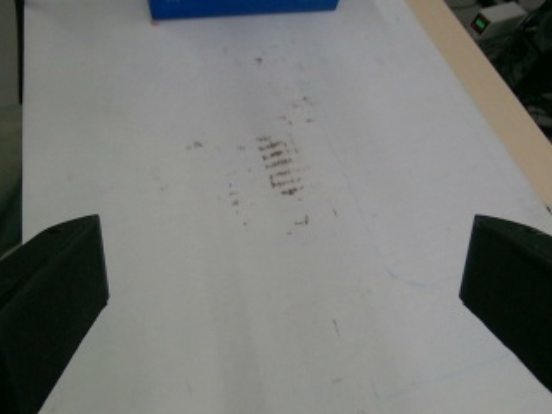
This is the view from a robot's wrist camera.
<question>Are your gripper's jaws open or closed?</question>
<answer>They are open, with nothing held between them.</answer>
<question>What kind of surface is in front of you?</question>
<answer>a flat white tabletop or board</answer>
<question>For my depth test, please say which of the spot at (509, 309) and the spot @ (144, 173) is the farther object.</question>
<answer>The spot @ (144, 173).</answer>
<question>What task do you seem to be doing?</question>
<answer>possibly wiping marks off a surface</answer>
